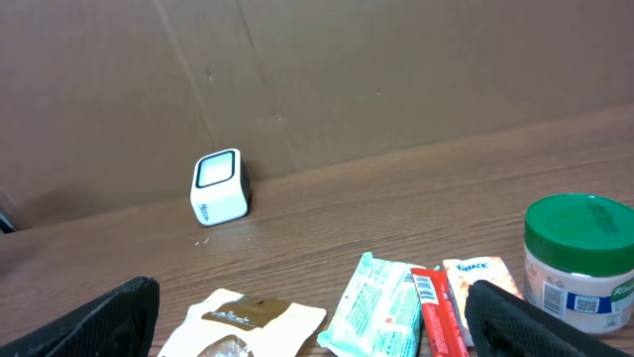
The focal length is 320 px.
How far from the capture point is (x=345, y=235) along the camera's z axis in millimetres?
425

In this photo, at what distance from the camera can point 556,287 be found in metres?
0.227

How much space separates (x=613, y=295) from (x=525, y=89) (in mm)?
425

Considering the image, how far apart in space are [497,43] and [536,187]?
0.829 feet

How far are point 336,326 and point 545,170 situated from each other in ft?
1.178

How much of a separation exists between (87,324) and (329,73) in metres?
0.548

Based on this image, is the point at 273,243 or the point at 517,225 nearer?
the point at 517,225

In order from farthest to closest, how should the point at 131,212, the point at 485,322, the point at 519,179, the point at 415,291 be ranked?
1. the point at 131,212
2. the point at 519,179
3. the point at 415,291
4. the point at 485,322

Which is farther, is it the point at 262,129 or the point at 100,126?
the point at 100,126

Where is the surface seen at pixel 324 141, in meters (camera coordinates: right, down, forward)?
(0.020, -0.069, 0.628)

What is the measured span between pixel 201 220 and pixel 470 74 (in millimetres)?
516

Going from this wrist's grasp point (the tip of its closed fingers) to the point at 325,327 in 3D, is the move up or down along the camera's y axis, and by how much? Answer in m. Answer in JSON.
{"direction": "down", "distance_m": 0.108}

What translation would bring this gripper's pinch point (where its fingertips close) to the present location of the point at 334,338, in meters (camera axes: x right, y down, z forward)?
(0.017, 0.097, 0.166)

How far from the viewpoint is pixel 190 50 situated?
57.9 centimetres

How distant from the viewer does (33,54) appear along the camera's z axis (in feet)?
2.052

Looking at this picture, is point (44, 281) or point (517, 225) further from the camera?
point (44, 281)

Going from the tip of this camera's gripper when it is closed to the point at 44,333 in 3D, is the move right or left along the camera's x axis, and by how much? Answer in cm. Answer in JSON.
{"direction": "left", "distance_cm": 5.1}

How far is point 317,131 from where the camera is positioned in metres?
0.620

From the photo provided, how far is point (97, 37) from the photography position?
59.1cm

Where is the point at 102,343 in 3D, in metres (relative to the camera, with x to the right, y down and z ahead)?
(-0.048, 0.037, 0.071)

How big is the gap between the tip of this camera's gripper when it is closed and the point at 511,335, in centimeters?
5.1

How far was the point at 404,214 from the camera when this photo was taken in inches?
16.87

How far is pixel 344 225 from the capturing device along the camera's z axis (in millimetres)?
444

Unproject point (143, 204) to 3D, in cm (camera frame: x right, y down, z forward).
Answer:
(-40.0, 6.5, 74.8)

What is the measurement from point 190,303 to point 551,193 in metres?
0.456

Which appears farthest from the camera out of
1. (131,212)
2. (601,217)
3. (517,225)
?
(131,212)

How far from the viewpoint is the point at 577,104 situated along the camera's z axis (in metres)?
0.537
